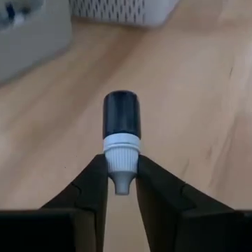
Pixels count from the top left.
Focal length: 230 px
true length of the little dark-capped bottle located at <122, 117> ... 5 centimeters
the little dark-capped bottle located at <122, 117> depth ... 11 centimeters
